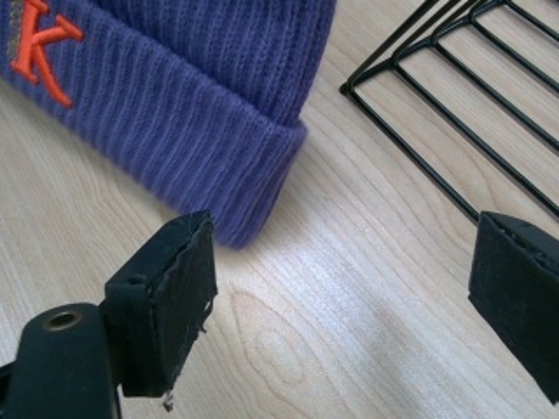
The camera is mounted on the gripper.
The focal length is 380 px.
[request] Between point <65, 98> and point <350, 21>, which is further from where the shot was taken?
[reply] point <350, 21>
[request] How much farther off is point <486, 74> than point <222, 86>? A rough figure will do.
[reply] 6 centimeters
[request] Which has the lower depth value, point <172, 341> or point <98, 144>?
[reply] point <172, 341>
